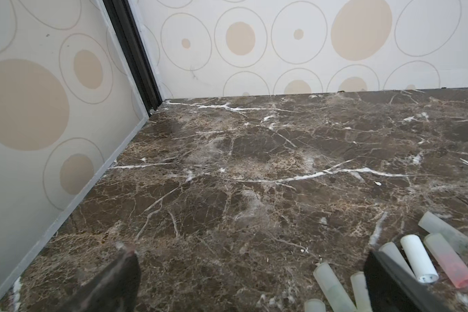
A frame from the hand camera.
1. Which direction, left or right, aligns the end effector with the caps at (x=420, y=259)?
Right.
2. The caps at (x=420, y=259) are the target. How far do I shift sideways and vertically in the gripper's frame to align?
Right by 134 mm and down by 77 mm.
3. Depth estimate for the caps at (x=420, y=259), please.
182 mm.
